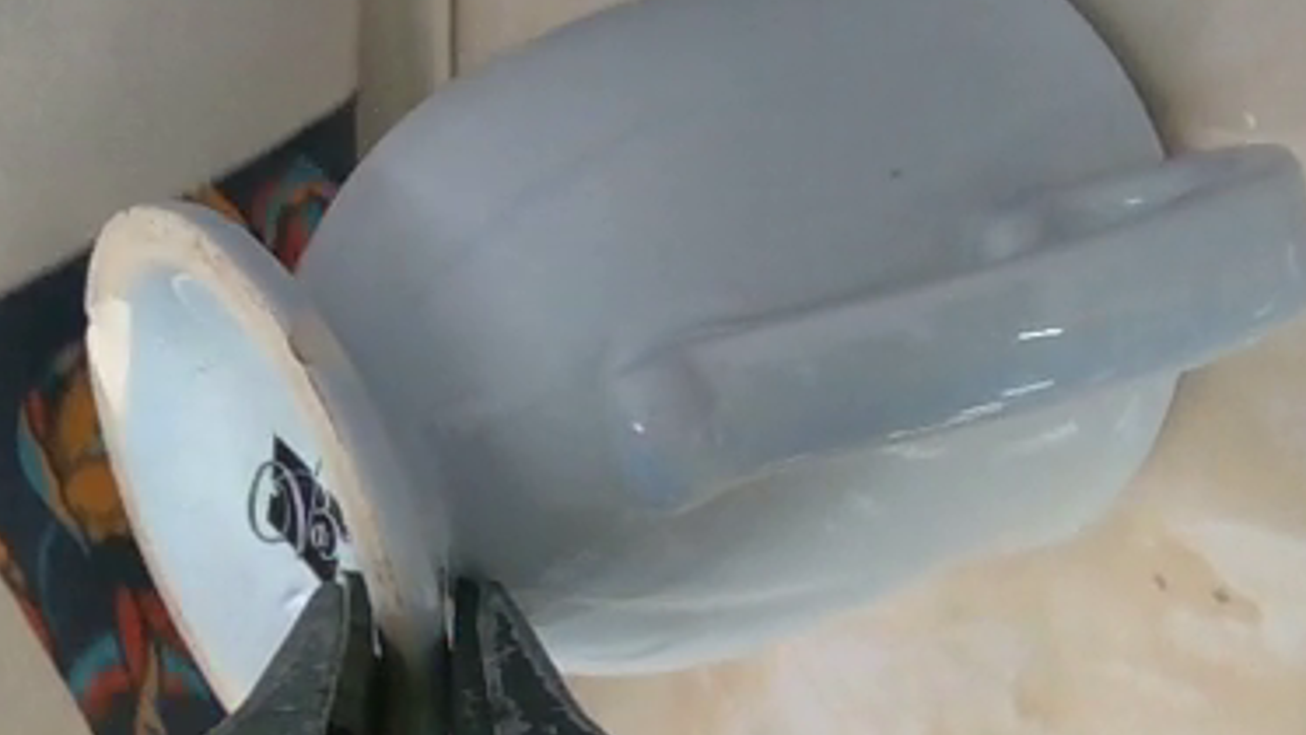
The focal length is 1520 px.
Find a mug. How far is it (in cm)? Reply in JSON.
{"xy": [744, 313], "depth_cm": 14.3}
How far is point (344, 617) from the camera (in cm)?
12.7
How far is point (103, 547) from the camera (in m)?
0.188
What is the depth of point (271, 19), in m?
0.234
